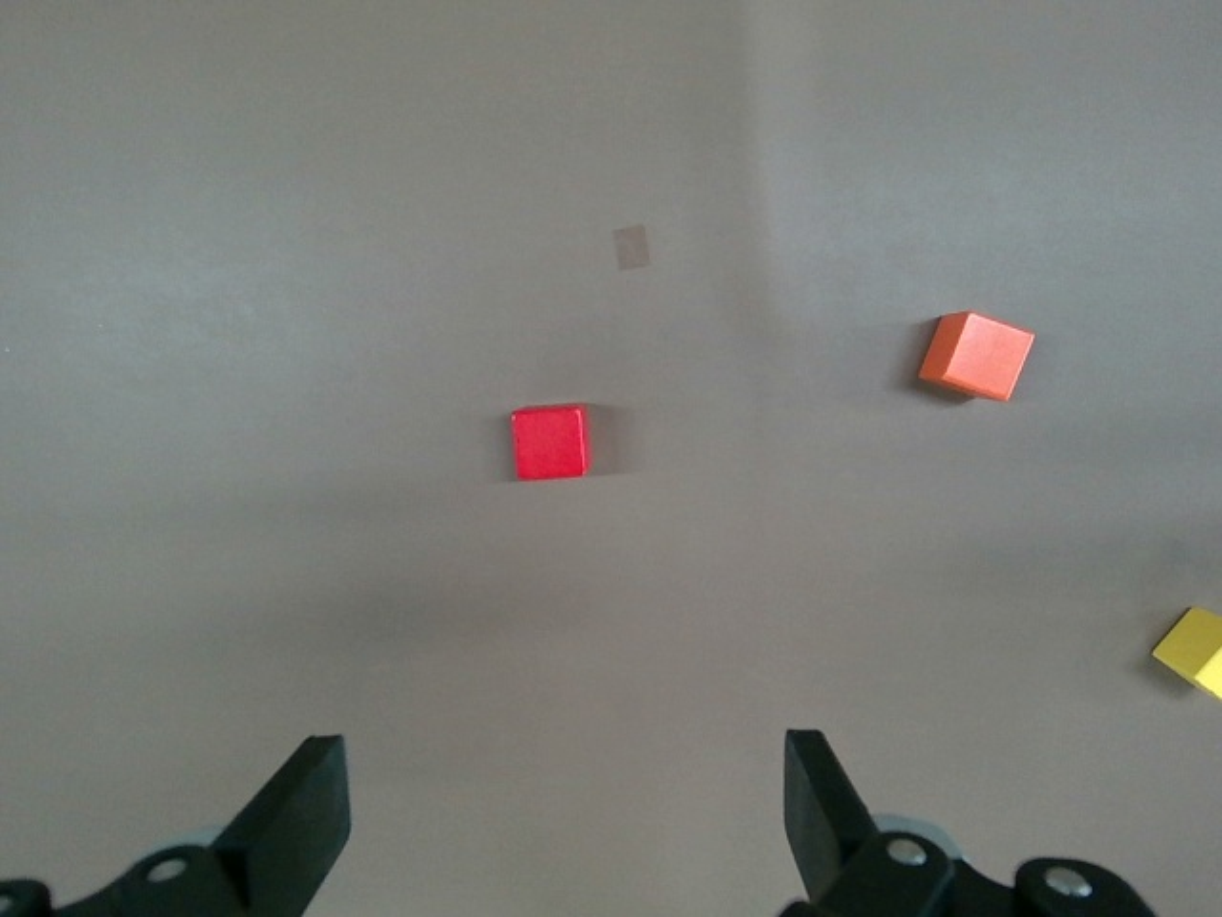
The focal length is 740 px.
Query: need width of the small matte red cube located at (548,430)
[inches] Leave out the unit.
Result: 2.0
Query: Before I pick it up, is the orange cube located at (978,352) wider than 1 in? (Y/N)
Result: Y
